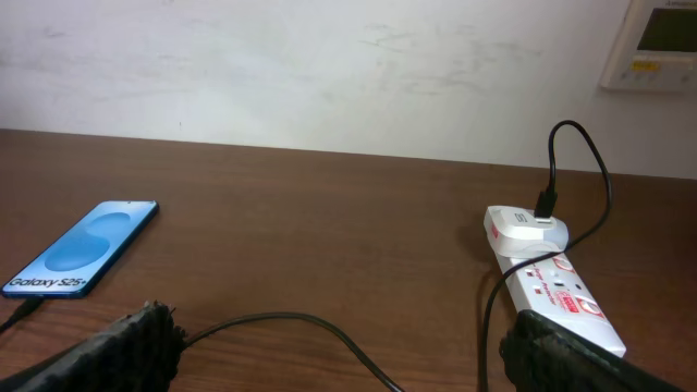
How far are the gripper fingertips from the white adapter located at 548,289? A rough figure will do. -> 286 millimeters.
Along the line the hand is pointing, how far ahead of the fingertips does the phone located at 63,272 lie? A rough figure will do. -> 194 millimeters.
On which side, left or right, of the fingers is the phone? -> Left.
